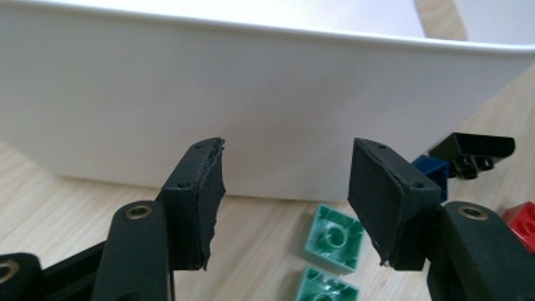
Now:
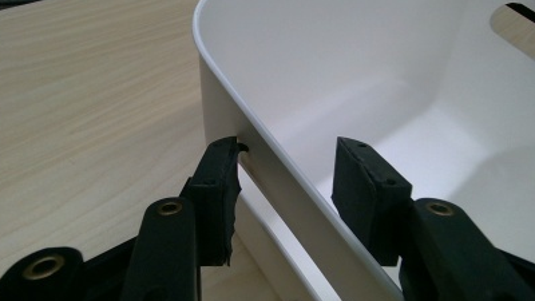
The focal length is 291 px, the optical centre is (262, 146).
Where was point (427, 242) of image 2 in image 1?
on the gripper
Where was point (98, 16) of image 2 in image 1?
out of view
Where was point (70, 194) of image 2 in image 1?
out of view
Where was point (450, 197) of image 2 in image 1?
hidden
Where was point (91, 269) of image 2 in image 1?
on the gripper
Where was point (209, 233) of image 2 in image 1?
on the gripper
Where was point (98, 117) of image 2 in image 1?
out of view
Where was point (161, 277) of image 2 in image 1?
on the gripper
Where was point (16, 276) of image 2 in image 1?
on the gripper
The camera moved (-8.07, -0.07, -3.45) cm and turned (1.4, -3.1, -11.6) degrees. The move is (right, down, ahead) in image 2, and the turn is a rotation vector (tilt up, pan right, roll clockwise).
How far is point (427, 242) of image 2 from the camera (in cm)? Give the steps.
In image 1: it moves with the camera, so can't triangulate
Depth ≈ 6.1 cm
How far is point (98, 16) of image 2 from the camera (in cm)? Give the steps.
In image 1: out of view, so can't triangulate
Depth ≈ 30.2 cm
